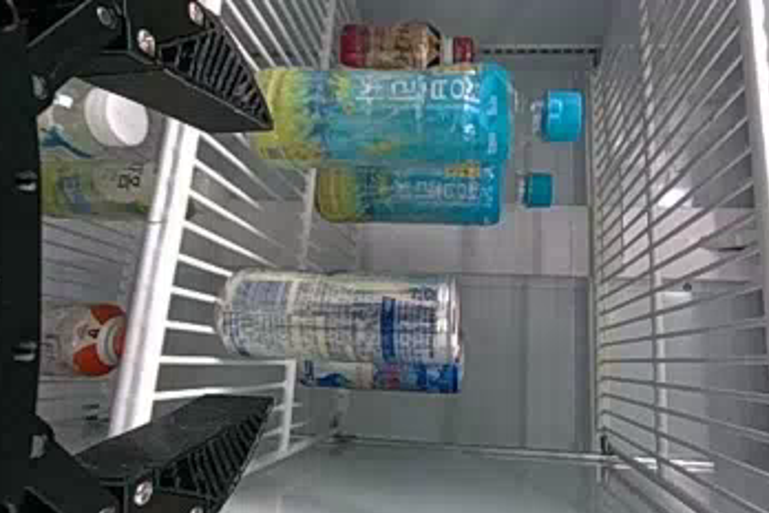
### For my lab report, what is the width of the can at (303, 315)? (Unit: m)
0.048 m

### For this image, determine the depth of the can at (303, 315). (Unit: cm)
26.0 cm

